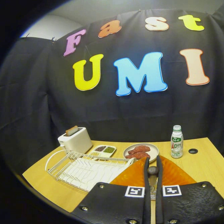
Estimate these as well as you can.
Prompt: Is the spoon near <153, 171> farther from the camera than the light wooden table near <214, 169>, or is it the other way around?
Response: the light wooden table

Prompt: Is the point at <81, 61> farther from the camera than the white toaster near <76, 140>, or is it the other way around?
Response: the point at <81, 61>

Prompt: Is the point at <67, 69> farther from the camera than the point at <197, 128>, or is it the other way around?
Response: the point at <67, 69>

